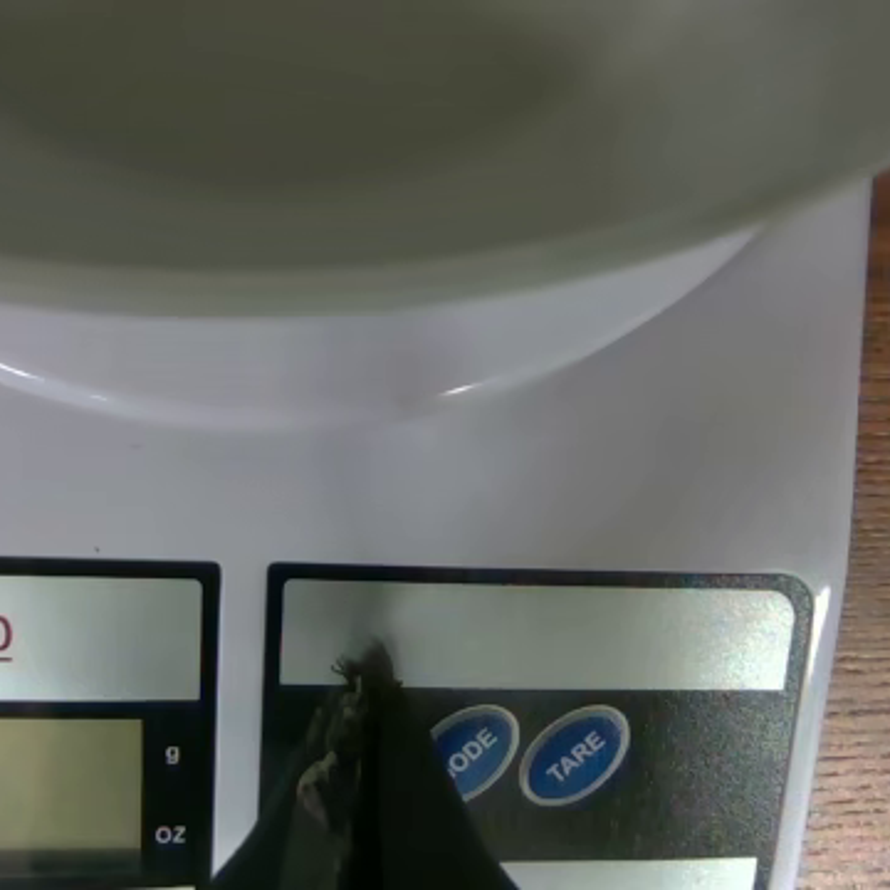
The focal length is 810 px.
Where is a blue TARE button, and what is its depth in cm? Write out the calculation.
Pixel: (572, 757)
Edge pixels: (530, 800), (618, 712)
Apparent size = √((618 − 530)² + (800 − 712)²) = 124 px
Actual size ≈ 1.6 cm
Depth = focal length × actual size ÷ apparent size = 810 × 1.6 ÷ 124 = 10.5 cm
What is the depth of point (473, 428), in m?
0.095
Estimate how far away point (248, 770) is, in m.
0.097
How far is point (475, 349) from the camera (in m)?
0.091
